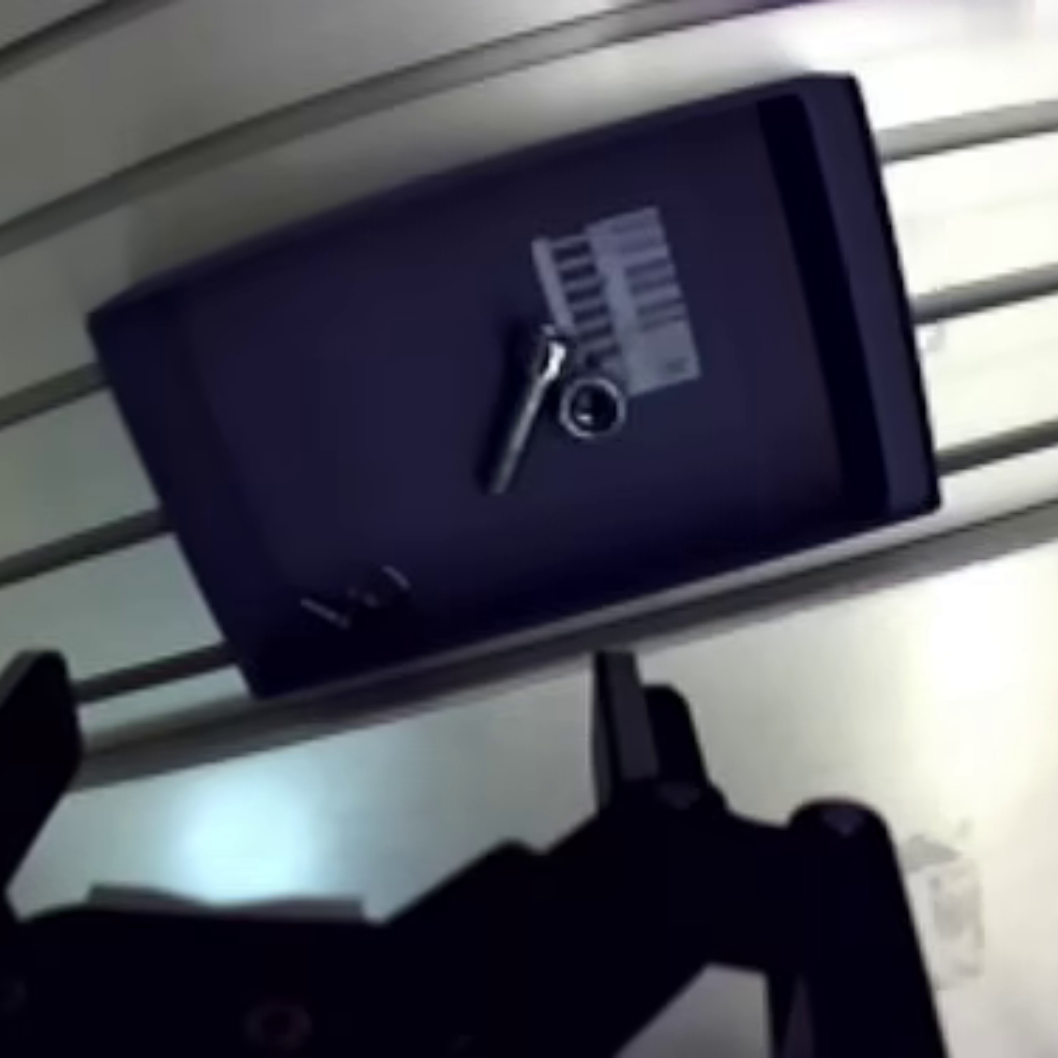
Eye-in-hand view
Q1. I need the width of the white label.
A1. Around 3.6 cm

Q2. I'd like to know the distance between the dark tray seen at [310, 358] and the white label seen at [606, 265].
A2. Around 8.6 cm

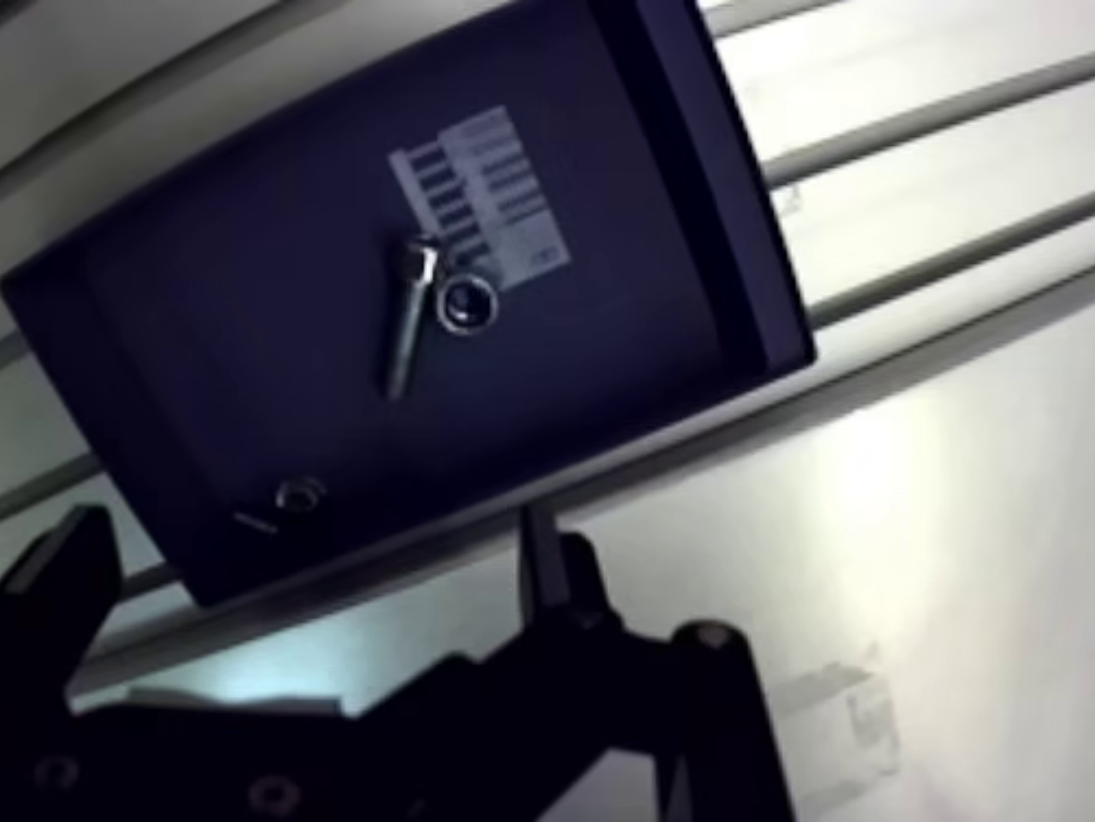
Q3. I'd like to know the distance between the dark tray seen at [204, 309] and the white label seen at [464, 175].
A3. Around 8.8 cm

